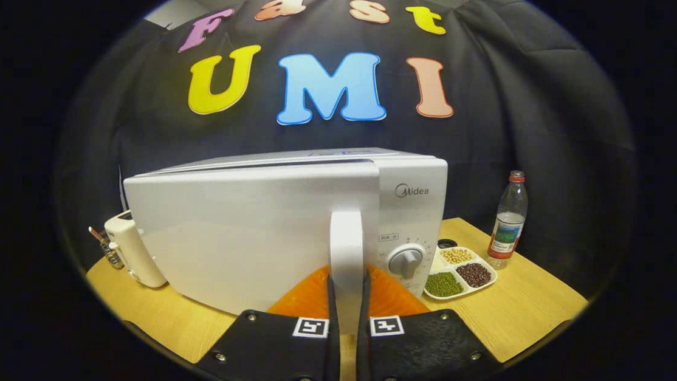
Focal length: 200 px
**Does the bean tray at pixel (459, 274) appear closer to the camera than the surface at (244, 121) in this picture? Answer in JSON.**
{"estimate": true}

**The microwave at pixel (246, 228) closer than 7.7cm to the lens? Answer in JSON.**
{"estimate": false}

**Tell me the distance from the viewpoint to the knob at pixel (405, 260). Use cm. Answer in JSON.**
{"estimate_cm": 17.0}

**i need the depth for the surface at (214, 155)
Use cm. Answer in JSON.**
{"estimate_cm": 55.5}

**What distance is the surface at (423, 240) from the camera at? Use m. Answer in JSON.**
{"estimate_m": 0.173}

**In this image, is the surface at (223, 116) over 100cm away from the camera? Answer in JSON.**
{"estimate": false}

